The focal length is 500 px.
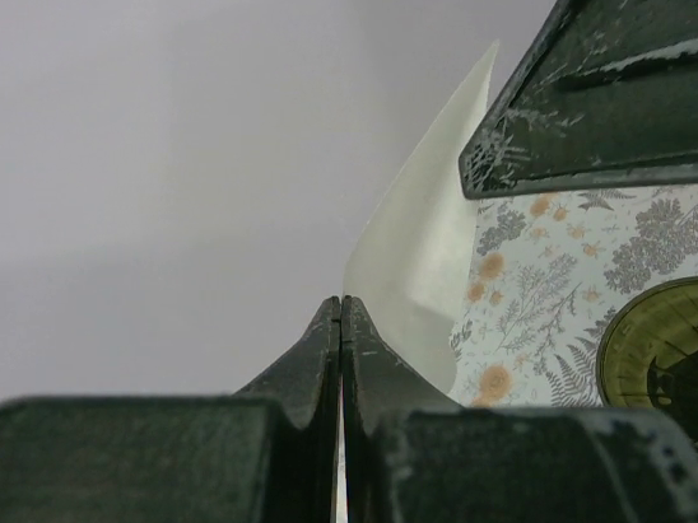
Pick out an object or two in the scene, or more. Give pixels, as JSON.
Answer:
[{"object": "coffee filter", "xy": [424, 238]}]

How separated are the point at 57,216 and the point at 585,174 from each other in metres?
0.635

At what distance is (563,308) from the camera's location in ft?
1.929

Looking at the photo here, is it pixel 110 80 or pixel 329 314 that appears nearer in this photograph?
pixel 329 314

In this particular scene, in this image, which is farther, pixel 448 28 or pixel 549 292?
pixel 448 28

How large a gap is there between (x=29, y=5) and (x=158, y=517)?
2.156 ft

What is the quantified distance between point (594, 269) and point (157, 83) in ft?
1.841

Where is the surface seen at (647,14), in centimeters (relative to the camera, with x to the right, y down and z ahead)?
(5.8, -4.8, 9.5)

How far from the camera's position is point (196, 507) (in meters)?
0.030

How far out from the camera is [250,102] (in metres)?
0.631

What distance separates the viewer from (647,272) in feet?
1.736

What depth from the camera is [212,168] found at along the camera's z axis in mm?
643

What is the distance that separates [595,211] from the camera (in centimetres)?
61.6

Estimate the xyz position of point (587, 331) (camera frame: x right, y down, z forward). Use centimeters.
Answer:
(26.4, 7.7, 55.1)

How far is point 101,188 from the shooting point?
1.981 ft

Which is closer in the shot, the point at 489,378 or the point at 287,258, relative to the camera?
the point at 489,378

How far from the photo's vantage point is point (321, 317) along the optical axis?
0.420 ft
